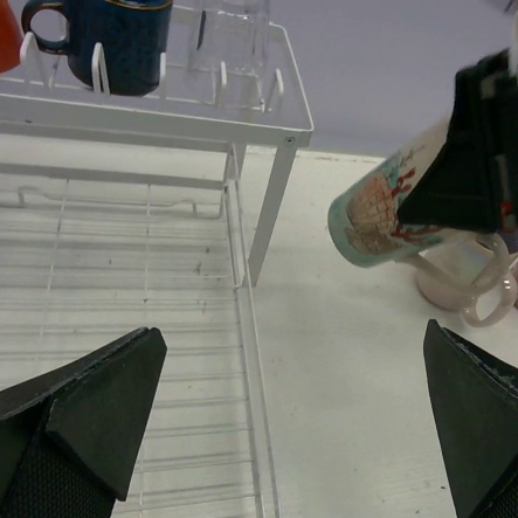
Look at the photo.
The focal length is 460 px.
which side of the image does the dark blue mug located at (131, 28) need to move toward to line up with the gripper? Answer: Right
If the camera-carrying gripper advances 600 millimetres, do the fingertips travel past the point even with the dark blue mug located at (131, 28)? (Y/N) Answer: Y
